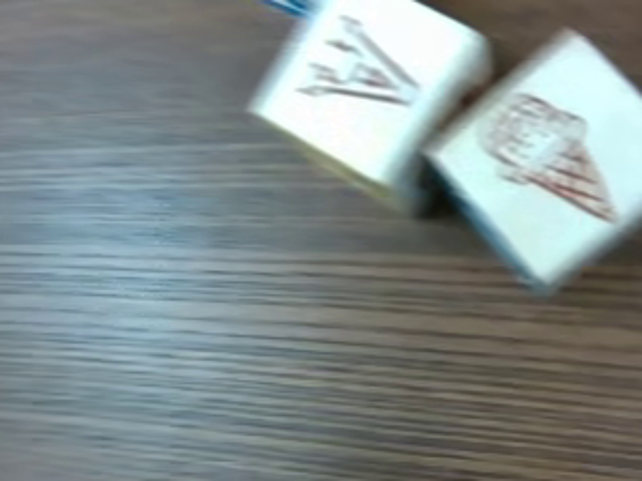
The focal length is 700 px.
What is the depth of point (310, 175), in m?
0.156
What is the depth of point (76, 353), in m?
0.172
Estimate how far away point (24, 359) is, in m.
0.177
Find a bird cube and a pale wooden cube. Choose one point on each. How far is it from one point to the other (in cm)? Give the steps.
Bird cube: at (561, 159), depth ≈ 11.1 cm
Pale wooden cube: at (376, 71), depth ≈ 12.1 cm
Difference across the image ≈ 3.3 cm
Depth difference = 12.1 - 11.1 = 1.0 cm
Total distance = √(difference across the image² + depth difference²) = √(3.3² + 1.0²) = 3.4 cm
